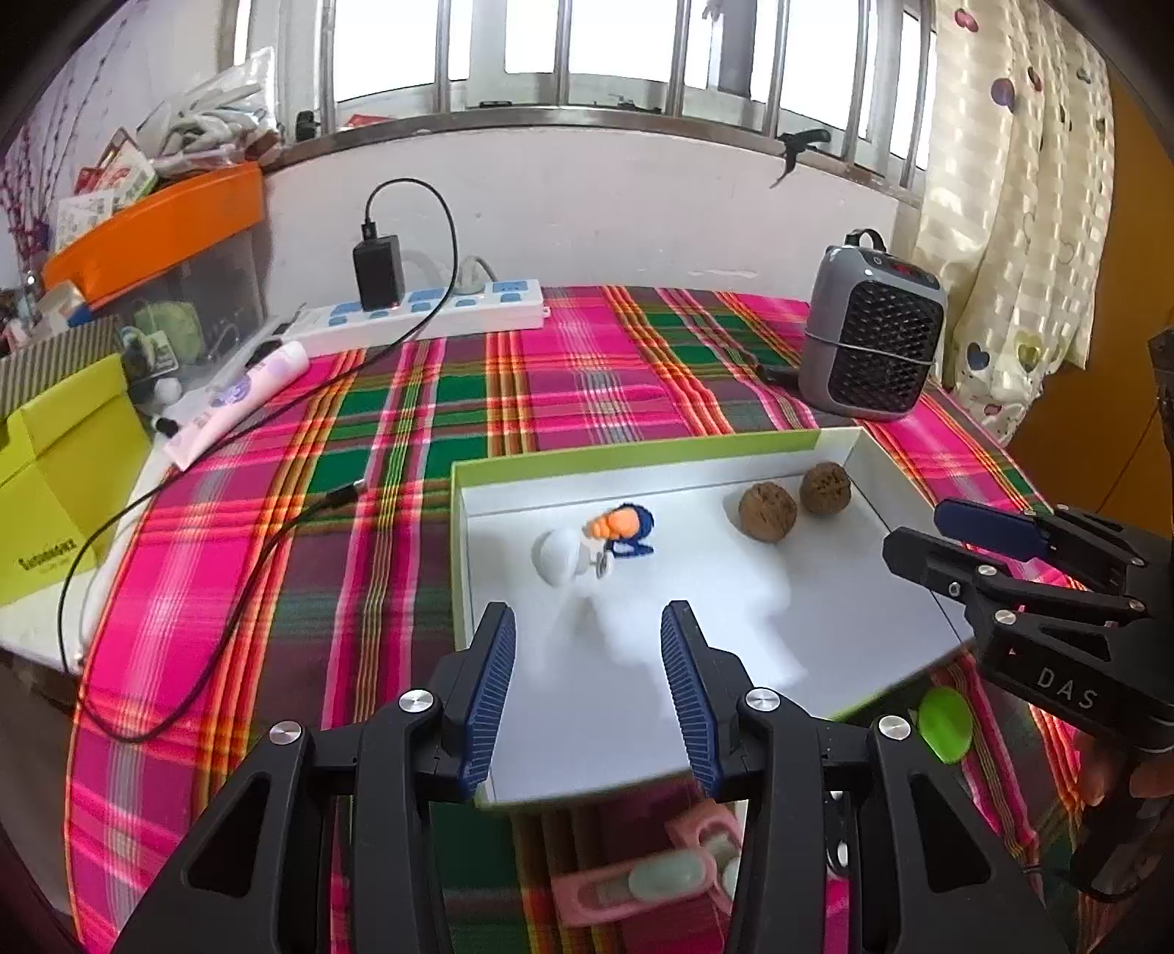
the blue-orange toy, width -> 0.031m
What's the z-distance of the blue-orange toy from the camera? -> 0.199m
